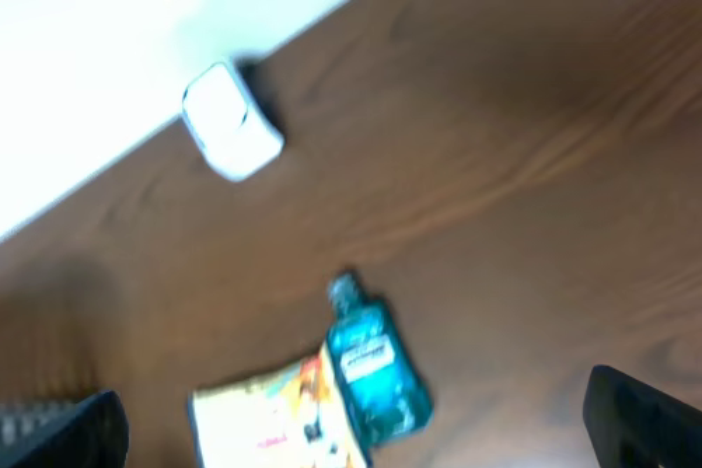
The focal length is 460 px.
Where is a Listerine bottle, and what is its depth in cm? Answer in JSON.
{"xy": [383, 391], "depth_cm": 45.7}
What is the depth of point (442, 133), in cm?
52.2
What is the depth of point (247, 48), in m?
0.62
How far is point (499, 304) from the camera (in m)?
0.46
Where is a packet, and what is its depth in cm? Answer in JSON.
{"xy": [271, 426], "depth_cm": 49.0}
